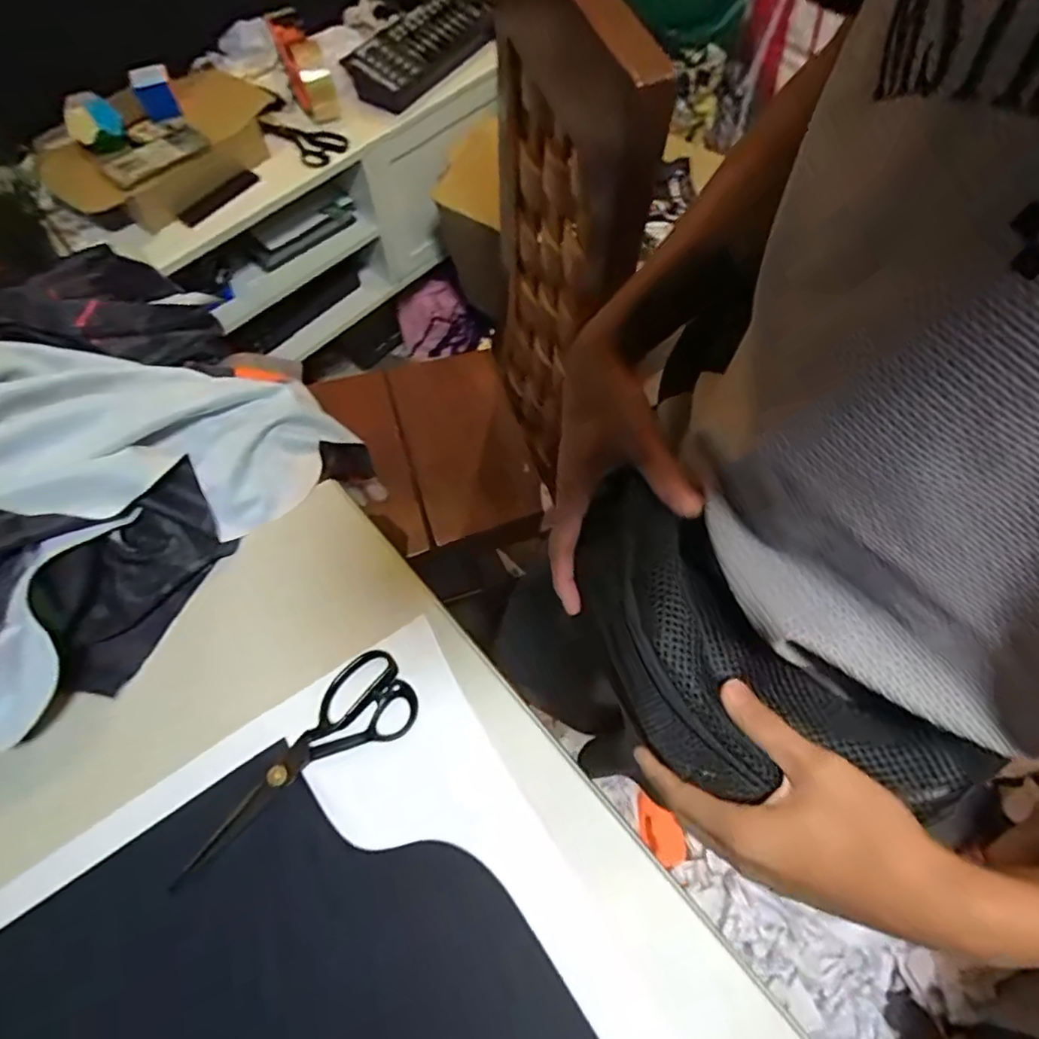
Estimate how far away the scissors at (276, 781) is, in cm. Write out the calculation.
Opposite edges: (169, 887), (417, 717)
Actual span across the line of sight ≈ 26.5 cm
Span in pixels = √((417 - 169)² + (887 - 717)²) = 301 px
Focal length ≈ 590 px
Distance = focal length · actual span / span in pixels = 590 · 26.5 / 301 = 51.9 cm
